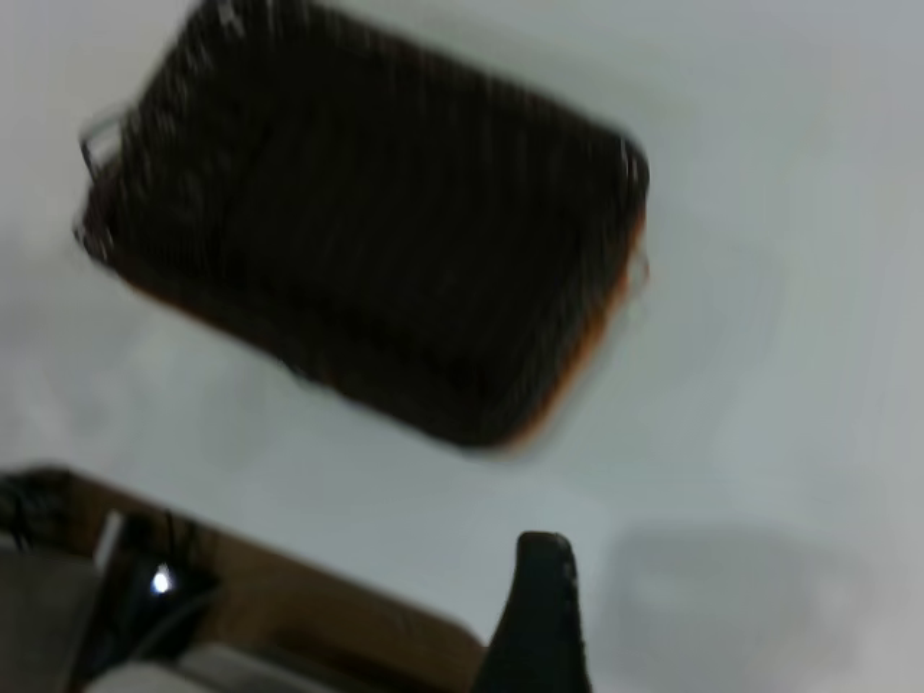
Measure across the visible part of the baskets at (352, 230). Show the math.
True span ~ 21.9 cm
Edges: (289, 369), (435, 50)
Span in pixels = sqrt((435 - 289)**2 + (369 - 50)**2) = 351 px
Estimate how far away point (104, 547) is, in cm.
147.7
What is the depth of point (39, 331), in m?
0.686
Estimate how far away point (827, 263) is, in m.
0.601
